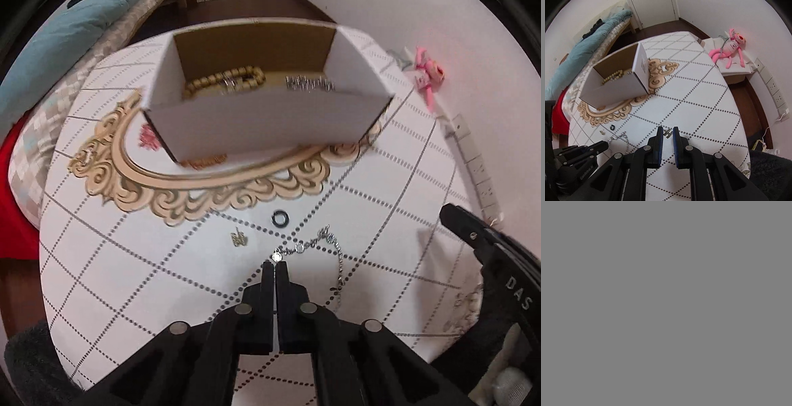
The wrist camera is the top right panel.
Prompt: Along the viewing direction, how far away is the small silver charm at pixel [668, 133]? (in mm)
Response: About 163 millimetres.

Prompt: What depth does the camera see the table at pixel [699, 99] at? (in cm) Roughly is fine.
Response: About 18 centimetres.

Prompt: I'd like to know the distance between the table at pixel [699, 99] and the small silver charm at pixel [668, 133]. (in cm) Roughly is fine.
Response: About 9 centimetres.

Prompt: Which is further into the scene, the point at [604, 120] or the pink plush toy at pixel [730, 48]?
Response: The pink plush toy at pixel [730, 48].

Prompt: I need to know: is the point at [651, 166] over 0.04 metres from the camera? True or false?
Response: True.

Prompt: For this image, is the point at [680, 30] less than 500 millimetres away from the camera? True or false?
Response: False.

